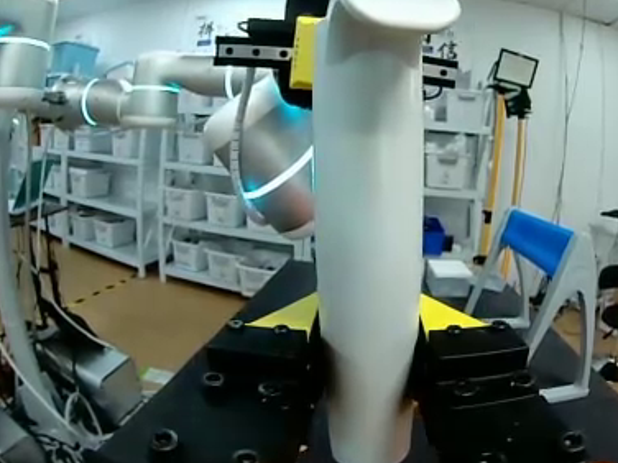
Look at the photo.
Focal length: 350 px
1. Distance of pixel (505, 192) from the lens?
About 7.8 feet
2. I'd like the distance from the camera to pixel (538, 102).
About 7.3 feet
3. Tell me the distance from the viewpoint to pixel (219, 197).
About 8.0 feet
4. What's the z-distance of pixel (99, 135) from the camera?
About 9.2 feet
5. what depth is pixel (426, 150) at
About 6.4 feet
6. Distance of pixel (107, 155) from the lens?
About 8.8 feet
